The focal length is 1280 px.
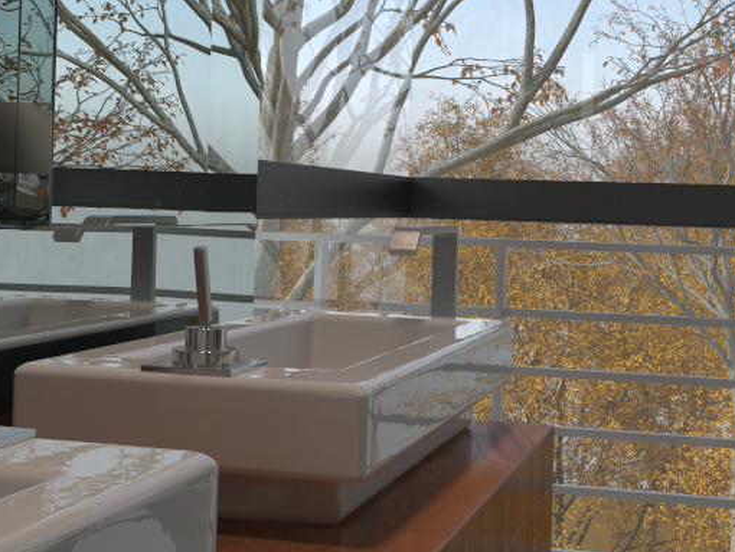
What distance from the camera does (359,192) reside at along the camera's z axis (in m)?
2.53

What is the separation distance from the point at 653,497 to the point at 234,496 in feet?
18.5

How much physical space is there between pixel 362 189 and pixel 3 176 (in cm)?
124

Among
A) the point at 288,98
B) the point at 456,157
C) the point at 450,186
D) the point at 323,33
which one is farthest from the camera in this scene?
the point at 456,157

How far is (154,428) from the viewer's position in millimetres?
1191

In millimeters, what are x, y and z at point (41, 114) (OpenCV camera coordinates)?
(-342, -170, 1353)

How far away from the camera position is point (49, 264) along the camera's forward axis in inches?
54.8

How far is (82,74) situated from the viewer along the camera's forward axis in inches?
55.1

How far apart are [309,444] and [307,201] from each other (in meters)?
1.12

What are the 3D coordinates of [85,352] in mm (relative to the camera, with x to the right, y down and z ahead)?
(-288, 78, 1334)

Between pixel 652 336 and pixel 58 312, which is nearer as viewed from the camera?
pixel 58 312

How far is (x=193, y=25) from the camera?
1.66m

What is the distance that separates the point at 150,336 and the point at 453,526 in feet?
1.80

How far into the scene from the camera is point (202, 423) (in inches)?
46.3

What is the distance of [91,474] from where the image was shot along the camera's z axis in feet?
2.47

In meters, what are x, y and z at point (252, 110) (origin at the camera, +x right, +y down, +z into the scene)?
(-0.17, -0.25, 1.92)

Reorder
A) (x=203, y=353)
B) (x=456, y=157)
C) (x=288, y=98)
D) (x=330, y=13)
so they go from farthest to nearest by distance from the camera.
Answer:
(x=456, y=157)
(x=330, y=13)
(x=288, y=98)
(x=203, y=353)

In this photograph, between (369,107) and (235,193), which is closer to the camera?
(235,193)

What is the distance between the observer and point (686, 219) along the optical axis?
2723mm

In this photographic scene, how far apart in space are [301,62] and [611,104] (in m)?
11.4

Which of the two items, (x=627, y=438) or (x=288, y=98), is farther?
(x=288, y=98)

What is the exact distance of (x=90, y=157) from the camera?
1426mm

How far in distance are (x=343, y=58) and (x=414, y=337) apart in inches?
103
